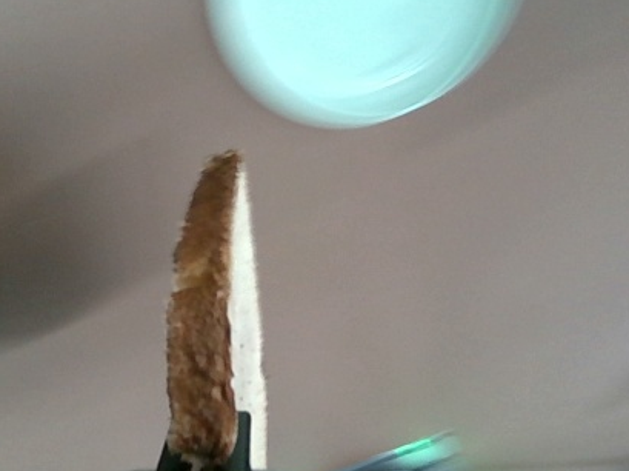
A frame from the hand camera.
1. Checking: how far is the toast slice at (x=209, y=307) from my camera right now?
12.9 centimetres
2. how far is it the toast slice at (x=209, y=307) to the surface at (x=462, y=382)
55.4 centimetres
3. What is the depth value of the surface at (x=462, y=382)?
63.8 centimetres
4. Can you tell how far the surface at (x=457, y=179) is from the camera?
51.4 centimetres
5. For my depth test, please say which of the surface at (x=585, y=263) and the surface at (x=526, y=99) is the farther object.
the surface at (x=585, y=263)
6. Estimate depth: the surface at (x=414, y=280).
56.0 centimetres
